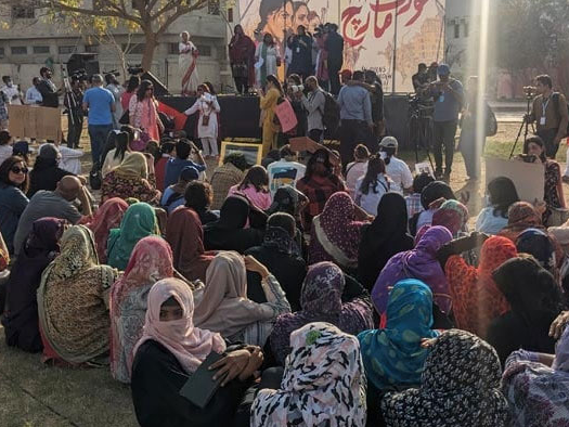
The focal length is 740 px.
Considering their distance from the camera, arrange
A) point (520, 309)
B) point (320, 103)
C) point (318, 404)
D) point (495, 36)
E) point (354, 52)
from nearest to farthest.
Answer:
point (318, 404) < point (520, 309) < point (320, 103) < point (354, 52) < point (495, 36)

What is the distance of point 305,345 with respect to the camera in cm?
275

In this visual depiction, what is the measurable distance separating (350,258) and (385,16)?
14.0 metres

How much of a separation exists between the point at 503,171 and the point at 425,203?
737 millimetres

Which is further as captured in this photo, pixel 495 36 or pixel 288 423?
pixel 495 36

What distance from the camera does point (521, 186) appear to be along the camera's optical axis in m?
6.28

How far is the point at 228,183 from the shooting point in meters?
7.84

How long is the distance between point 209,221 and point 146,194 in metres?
1.66

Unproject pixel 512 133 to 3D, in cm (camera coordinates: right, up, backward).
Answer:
(575, 201, -1850)

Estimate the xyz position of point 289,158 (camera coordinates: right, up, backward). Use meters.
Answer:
(0.06, 0.65, -8.73)

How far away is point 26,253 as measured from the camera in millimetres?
5311

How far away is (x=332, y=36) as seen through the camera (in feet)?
48.1

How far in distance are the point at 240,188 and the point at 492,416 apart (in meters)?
4.32

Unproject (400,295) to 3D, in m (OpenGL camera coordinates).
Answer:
(0.52, -0.37, -3.32)

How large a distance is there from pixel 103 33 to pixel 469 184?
1893 centimetres

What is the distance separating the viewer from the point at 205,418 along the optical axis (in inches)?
126

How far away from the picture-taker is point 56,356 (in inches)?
199

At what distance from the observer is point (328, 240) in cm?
580

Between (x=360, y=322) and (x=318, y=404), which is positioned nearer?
(x=318, y=404)

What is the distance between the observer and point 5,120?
18.6 m

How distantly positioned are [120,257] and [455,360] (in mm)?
3226

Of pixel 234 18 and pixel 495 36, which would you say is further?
pixel 495 36

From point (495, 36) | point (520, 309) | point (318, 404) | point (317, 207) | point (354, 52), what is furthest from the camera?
point (495, 36)
